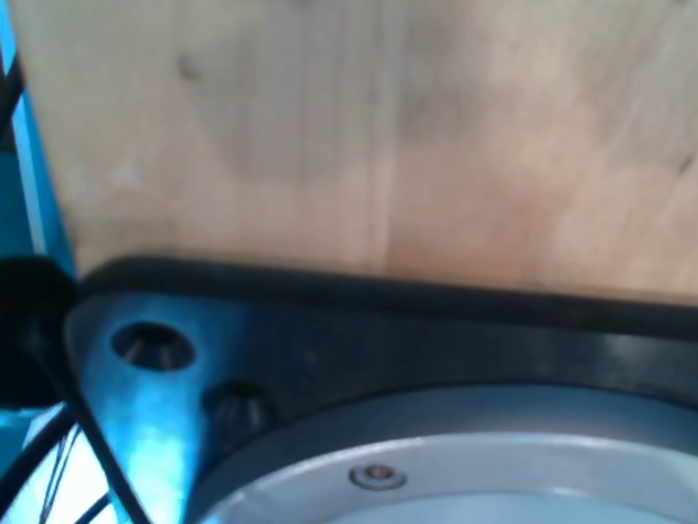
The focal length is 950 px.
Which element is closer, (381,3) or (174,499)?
(381,3)

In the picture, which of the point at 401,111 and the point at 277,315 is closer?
the point at 401,111

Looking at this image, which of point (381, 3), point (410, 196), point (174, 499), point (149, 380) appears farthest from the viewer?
point (174, 499)

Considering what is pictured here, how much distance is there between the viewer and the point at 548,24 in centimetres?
10.2

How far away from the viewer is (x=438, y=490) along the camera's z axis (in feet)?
0.46

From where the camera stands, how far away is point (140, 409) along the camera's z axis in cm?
15.4

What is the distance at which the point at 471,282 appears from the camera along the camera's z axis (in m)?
0.13

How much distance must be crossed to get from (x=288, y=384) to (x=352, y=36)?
60mm

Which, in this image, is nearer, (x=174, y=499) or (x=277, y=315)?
(x=277, y=315)

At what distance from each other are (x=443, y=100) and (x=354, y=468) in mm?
60

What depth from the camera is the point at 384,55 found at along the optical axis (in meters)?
0.11

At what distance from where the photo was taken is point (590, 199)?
0.394 feet

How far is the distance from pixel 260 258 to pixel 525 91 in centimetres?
4.5

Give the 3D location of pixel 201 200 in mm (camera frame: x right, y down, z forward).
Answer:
(-19, -8, 126)

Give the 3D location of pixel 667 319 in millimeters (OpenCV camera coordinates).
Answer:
(45, 8, 133)

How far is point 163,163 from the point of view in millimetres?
121

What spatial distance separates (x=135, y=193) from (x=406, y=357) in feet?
0.14

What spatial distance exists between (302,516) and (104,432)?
0.04m

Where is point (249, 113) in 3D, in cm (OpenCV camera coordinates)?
(-1.2, -1.8, 11.4)

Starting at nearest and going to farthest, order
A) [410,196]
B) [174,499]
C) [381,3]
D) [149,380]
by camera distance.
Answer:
[381,3]
[410,196]
[149,380]
[174,499]

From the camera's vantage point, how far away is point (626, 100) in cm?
10.9

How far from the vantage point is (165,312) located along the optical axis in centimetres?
13.5

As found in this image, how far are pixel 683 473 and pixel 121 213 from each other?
0.286 ft
